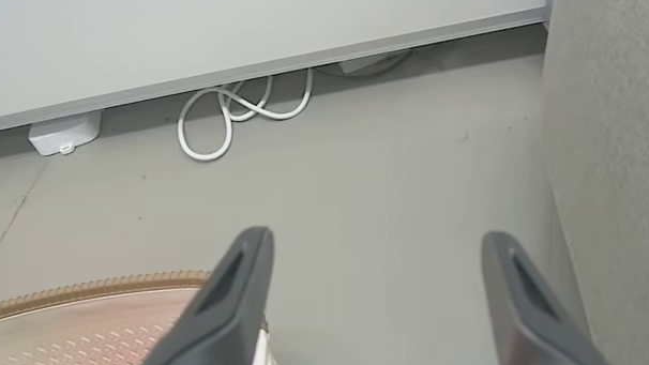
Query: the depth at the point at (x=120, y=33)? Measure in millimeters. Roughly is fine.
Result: 672 millimeters
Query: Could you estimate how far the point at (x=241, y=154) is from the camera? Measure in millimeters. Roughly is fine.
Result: 708 millimeters
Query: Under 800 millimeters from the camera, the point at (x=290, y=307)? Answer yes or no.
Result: yes
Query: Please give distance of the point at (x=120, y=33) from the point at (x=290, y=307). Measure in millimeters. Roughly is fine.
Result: 400 millimeters
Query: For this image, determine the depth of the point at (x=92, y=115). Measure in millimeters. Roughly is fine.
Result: 817 millimeters
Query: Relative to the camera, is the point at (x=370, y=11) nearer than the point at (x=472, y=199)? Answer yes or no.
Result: no
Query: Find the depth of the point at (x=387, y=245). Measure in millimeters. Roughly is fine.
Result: 547 millimeters
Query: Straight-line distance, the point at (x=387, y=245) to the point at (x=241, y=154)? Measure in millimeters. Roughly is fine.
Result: 258 millimeters
